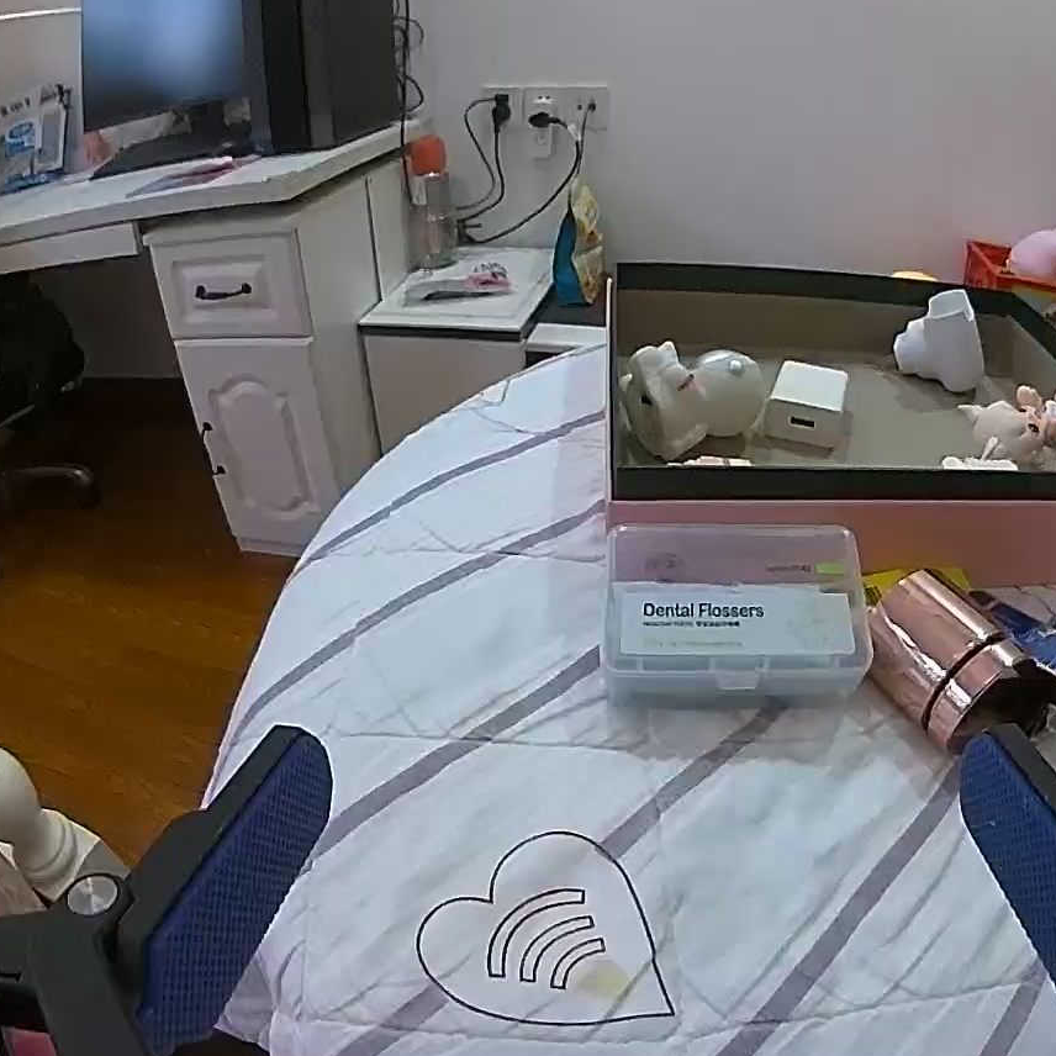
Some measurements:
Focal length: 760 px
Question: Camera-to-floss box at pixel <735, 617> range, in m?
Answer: 0.245

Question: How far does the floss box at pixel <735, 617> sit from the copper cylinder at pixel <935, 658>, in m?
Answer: 0.068

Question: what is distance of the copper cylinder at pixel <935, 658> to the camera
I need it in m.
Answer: 0.234

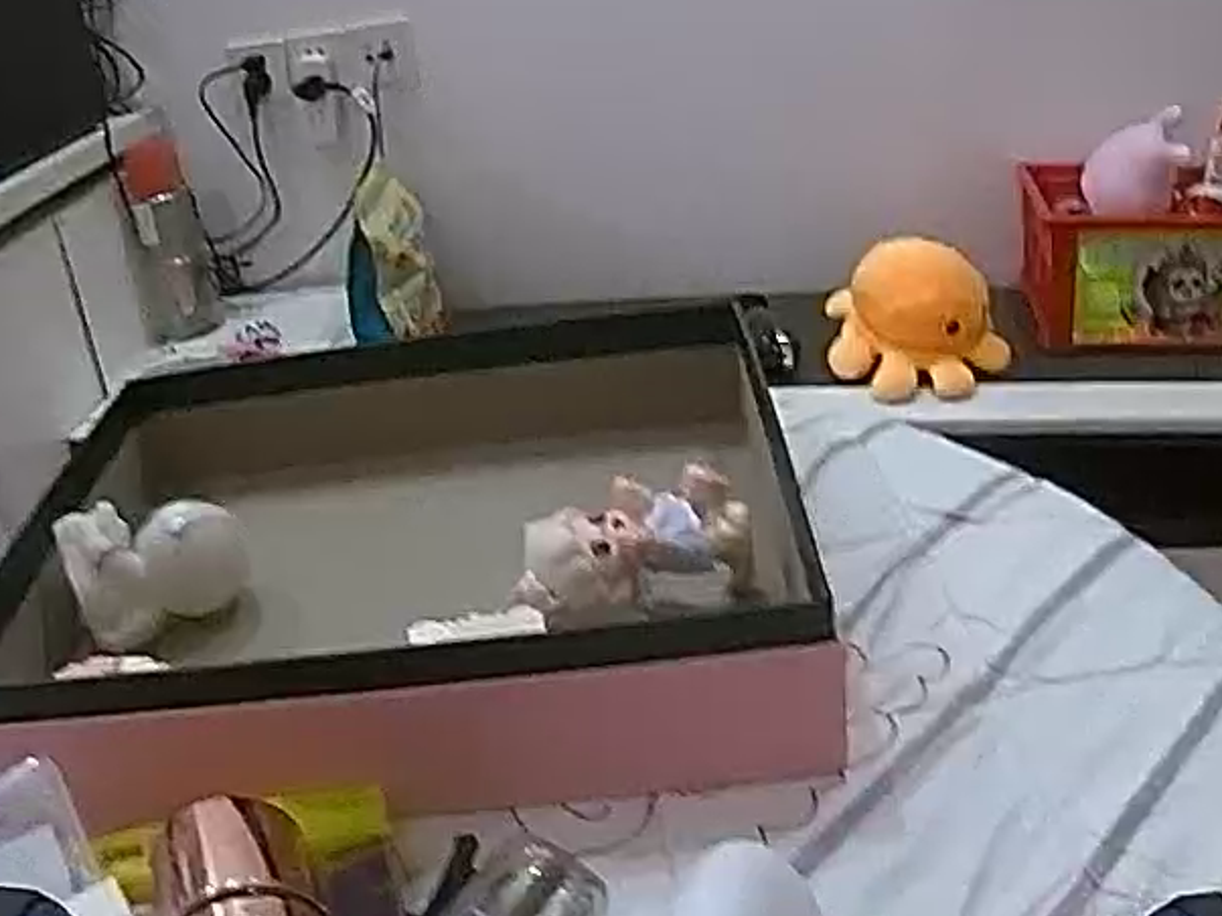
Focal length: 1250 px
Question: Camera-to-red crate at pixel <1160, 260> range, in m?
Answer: 1.220

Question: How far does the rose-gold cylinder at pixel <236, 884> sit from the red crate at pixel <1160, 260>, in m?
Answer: 1.221

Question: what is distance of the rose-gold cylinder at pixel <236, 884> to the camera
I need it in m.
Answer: 0.292

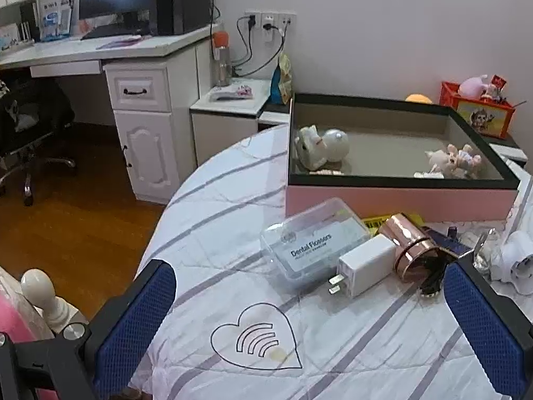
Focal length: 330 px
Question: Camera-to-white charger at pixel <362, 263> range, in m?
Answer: 0.253

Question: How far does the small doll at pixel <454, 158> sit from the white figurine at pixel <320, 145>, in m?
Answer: 0.180

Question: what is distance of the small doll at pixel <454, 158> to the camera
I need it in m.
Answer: 0.402

